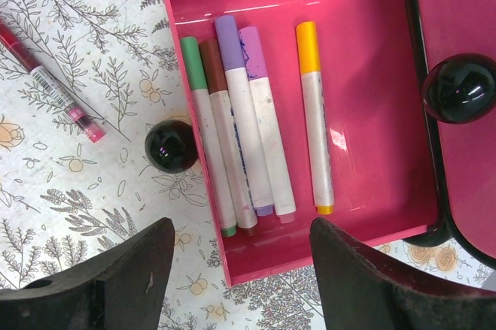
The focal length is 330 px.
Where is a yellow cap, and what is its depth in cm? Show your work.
Location: (305, 29)
Edge pixels: (305, 21), (310, 71)
Size in pixels = √((310 − 305)² + (71 − 21)²) = 50 px
True size ≈ 3.0 cm
Distance from the camera = focal length × true size ÷ size in pixels = 330 × 3.0 ÷ 50 = 19.8 cm
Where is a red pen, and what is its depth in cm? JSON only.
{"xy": [15, 46], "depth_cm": 20.6}
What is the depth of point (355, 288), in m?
0.09
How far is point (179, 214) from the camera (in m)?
0.26
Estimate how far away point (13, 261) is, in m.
0.22
